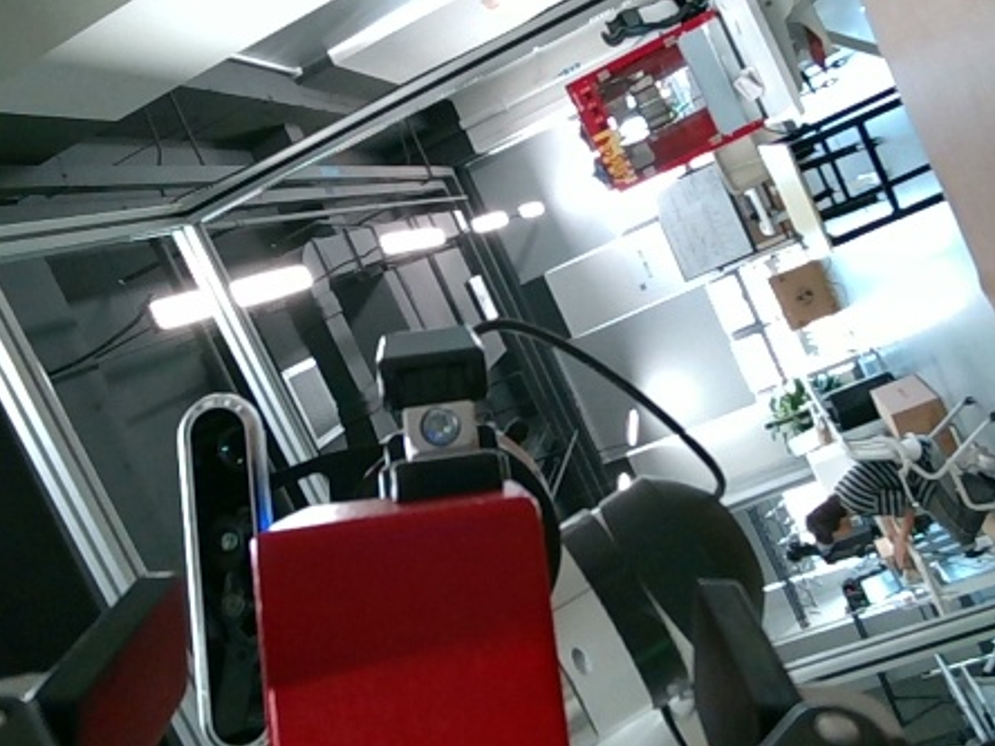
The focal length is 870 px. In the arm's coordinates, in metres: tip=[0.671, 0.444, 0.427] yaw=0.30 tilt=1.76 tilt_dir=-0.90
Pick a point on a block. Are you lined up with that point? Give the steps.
Block: at (411, 664)
Spot straight below the gripper: (448, 601)
Error right in the picture ≈ 0.016 m, after correcting for the viewing angle (in raw pixels, the point is left of the landing spot)
Error up in the picture ≈ -0.003 m
Picture right, in the arm's axes = (cos(yaw), sin(yaw)) = (cos(0.30), sin(0.30)) = (0.955, 0.296)
Picture up, in the arm's axes = (-sin(yaw), cos(yaw)) = (-0.296, 0.955)
Move = error right * picture right + error up * picture up = 0.016 * (0.955, 0.296) + (-0.003) * (-0.296, 0.955) = (0.016, 0.002) m
Target = tip + move = (0.671, 0.444) + (0.016, 0.002) = (0.687, 0.446) m
Length of the move = sqrt(0.016^2 + 0.002^2) = 0.016 m
Lined up (within 0.02 m)? 0.016 < 0.02, so yes
